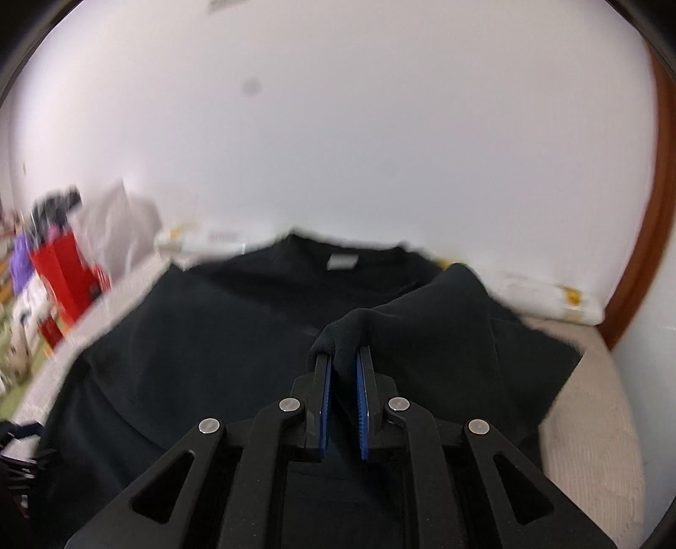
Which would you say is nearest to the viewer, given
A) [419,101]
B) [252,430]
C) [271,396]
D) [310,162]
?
[252,430]

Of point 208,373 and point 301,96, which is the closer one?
point 208,373

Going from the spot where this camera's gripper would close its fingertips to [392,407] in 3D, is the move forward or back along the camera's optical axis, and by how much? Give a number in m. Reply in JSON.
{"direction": "back", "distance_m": 0.052}

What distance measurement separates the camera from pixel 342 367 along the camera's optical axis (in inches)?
4.24

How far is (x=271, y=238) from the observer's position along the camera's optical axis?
1.315 feet

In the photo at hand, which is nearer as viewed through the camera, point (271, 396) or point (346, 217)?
point (271, 396)

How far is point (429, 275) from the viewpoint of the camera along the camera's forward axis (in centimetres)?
32.0

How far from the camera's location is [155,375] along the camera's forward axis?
17.9 centimetres

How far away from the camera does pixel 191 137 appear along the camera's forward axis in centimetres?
35.2

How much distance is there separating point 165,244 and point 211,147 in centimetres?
20.7

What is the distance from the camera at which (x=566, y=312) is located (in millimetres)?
302

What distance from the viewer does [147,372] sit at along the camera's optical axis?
17.9cm

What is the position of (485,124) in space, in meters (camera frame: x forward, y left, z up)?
(0.259, -0.190, 0.220)

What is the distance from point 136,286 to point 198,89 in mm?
362

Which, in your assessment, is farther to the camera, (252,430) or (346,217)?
(346,217)

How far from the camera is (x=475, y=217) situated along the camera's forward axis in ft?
1.076

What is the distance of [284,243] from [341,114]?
202 millimetres

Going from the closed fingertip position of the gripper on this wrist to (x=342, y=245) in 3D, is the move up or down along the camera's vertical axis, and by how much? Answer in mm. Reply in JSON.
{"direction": "up", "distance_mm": 96}

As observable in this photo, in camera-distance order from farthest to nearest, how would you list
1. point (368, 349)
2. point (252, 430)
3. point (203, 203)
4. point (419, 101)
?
point (203, 203), point (419, 101), point (368, 349), point (252, 430)

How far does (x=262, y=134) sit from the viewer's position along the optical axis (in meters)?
0.334

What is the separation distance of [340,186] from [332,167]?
0.031m

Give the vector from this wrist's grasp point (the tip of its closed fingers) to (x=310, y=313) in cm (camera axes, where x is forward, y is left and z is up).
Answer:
(15.9, 3.6, 1.0)

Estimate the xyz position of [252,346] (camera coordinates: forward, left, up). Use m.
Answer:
(0.214, 0.078, -0.050)

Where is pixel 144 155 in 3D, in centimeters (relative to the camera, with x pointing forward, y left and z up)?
(38.4, 42.4, 28.8)

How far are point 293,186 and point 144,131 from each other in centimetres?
38.7

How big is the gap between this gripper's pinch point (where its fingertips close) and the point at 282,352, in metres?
0.092

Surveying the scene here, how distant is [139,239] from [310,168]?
417 millimetres
